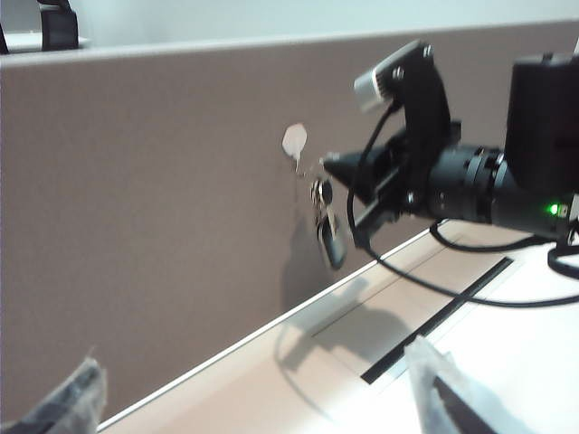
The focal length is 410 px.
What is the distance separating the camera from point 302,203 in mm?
456

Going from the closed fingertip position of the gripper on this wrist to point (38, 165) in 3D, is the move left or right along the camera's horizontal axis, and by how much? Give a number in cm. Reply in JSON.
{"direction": "left", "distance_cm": 15.3}

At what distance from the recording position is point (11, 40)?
2.710 m

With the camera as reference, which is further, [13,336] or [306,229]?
[306,229]

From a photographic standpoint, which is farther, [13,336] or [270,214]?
[270,214]

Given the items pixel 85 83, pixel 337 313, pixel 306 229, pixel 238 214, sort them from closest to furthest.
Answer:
pixel 85 83 < pixel 238 214 < pixel 306 229 < pixel 337 313

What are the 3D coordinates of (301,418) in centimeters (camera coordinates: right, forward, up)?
(0.5, 41.3, -20.1)

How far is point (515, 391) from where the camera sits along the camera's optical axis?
0.447 metres

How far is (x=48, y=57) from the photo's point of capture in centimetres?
24.7

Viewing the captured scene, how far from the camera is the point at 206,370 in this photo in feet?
1.514

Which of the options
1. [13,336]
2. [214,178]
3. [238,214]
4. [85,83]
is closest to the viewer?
[85,83]

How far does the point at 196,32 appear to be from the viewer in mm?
2199

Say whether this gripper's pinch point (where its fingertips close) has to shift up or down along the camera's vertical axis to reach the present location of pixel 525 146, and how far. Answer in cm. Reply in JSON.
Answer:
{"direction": "up", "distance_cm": 8.0}

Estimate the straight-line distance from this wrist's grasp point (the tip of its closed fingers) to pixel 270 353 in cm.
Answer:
40.8

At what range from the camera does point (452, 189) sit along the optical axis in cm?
28.4

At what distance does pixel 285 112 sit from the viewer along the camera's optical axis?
0.385m

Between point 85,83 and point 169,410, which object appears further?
point 169,410

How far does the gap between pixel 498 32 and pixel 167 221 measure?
533 mm

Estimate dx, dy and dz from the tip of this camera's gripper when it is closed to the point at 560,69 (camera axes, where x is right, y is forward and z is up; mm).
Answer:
(147, 120, 116)

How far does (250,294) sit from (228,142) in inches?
7.16

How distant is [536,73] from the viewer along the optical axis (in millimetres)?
223

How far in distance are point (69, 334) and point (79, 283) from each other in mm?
45

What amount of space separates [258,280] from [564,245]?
0.966 ft

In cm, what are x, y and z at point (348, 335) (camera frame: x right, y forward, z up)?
(6.4, 51.1, -14.7)

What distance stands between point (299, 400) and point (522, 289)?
37.5 centimetres

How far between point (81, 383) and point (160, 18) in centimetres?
273.6

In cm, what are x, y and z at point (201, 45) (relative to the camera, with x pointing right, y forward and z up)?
(-7.2, 30.9, 12.9)
